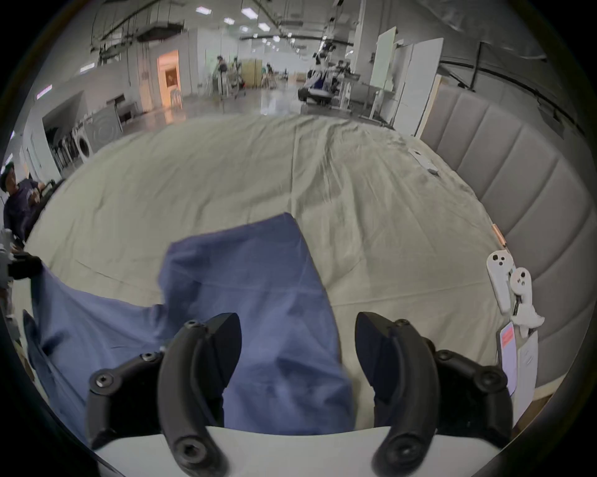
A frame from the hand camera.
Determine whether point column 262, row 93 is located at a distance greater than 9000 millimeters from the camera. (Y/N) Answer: N
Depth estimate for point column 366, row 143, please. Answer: 470 millimeters
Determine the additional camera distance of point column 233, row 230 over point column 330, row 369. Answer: 92 millimeters
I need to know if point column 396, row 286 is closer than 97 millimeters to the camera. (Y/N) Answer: N
